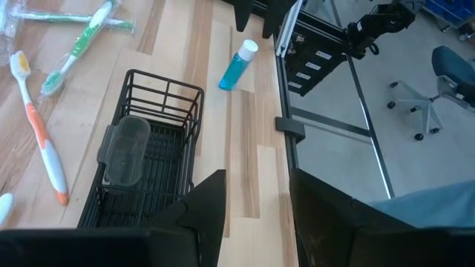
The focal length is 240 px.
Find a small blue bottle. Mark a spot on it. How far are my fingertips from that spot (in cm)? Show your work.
Where the fingertips would meet: at (261, 177), depth ≈ 11.0 cm
Small blue bottle: at (237, 64), depth ≈ 35.1 cm
Forward = object depth - fingertip depth = 35.1 - 11.0 = 24.1 cm
Right of the fingertips ≈ -1.2 cm
Down from the fingertips ≈ -12.4 cm
Straight-line distance = sqrt(forward^2 + right^2 + down^2) = sqrt(24.1^2 + (-1.2)^2 + (-12.4)^2) = 27.1 cm
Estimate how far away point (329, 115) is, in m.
1.90
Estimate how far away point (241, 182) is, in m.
0.33
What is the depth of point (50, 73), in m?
0.29
